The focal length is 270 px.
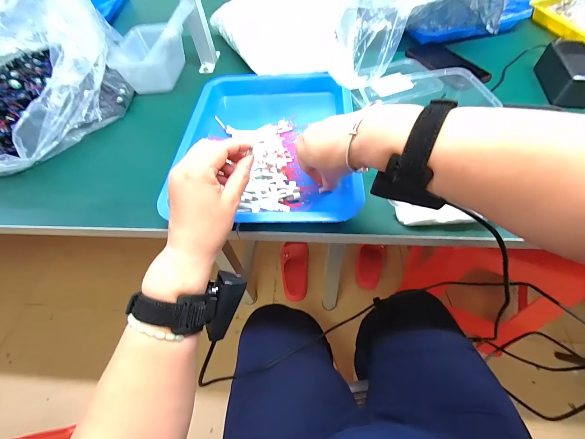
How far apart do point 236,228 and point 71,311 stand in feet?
4.197

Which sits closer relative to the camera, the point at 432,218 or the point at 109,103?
the point at 432,218

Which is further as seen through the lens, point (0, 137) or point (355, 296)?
point (355, 296)

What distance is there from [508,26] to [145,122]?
811mm

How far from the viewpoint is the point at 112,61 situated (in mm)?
520

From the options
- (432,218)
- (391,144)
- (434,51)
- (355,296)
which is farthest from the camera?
(355,296)

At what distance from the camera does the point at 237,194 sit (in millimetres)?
280

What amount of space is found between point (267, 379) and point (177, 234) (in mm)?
361

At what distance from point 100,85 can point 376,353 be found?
2.282 feet

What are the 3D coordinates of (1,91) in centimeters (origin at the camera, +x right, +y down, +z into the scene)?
(-48.4, -21.3, 45.5)

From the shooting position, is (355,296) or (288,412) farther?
(355,296)

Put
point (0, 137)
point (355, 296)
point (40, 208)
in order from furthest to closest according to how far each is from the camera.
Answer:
point (355, 296), point (40, 208), point (0, 137)

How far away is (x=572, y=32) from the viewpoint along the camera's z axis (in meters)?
0.551

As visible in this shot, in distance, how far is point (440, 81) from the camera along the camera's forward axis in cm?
52.1

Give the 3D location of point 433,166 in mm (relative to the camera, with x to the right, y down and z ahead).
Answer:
(107, -40, 208)

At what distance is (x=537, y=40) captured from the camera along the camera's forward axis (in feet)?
1.924

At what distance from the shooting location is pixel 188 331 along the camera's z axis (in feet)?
0.807

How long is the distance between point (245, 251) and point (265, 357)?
502 millimetres

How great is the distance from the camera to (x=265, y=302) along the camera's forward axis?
3.399 feet

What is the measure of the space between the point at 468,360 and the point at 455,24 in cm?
66.0

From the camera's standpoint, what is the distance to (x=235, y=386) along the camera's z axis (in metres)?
0.481

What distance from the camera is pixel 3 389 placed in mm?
960

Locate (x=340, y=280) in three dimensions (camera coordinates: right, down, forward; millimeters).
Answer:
(180, 230, 1037)
